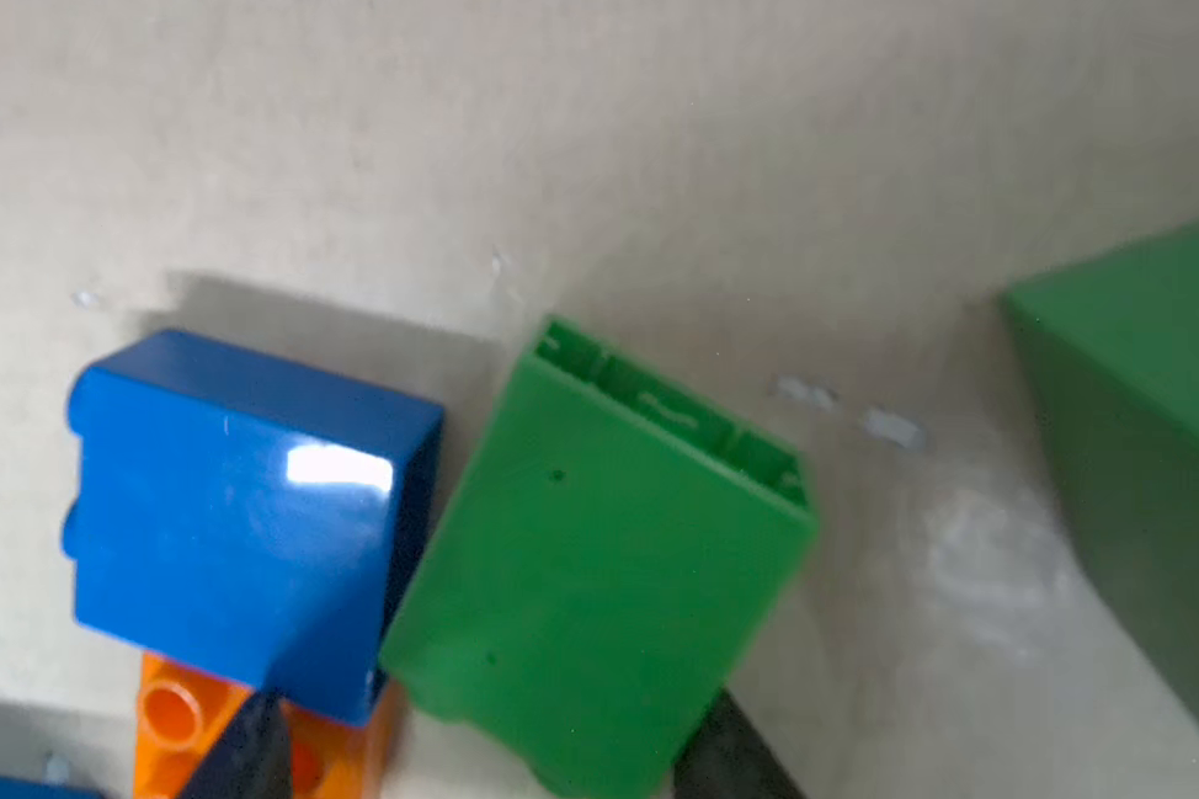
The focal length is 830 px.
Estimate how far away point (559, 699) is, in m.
0.08
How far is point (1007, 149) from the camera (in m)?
0.08
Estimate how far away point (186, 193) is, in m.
0.10
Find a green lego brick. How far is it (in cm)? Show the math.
Pixel: (621, 542)
Edges: (454, 496), (738, 657)
Apparent size = √((738 - 454)² + (657 - 496)²) = 326 px
True size ≈ 2.9 cm
Depth = focal length × true size / apparent size = 830 × 2.9 / 326 = 7.4 cm
